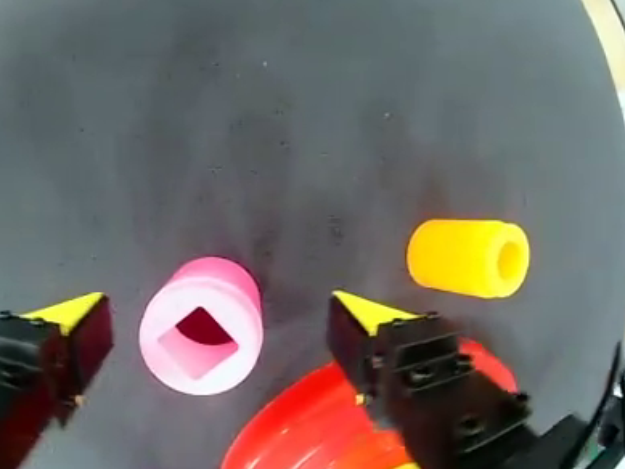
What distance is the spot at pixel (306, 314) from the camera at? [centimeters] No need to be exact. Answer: 14
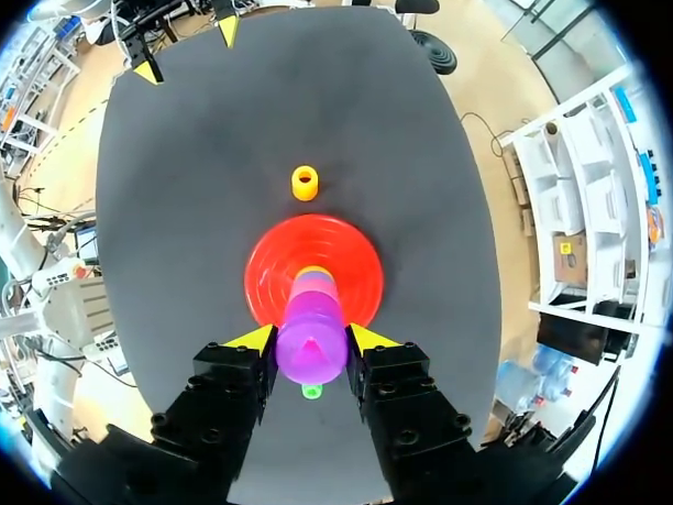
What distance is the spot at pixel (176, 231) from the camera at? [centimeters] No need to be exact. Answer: 27
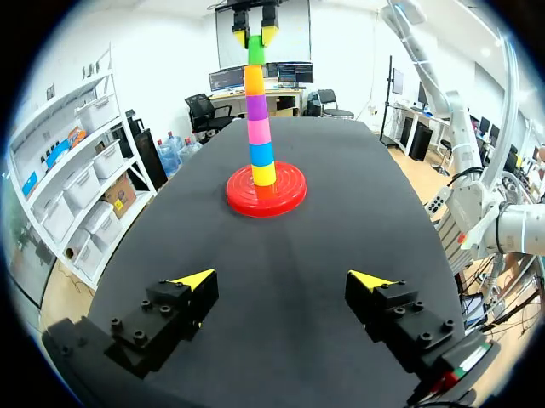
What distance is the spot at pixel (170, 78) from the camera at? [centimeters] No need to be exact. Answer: 182
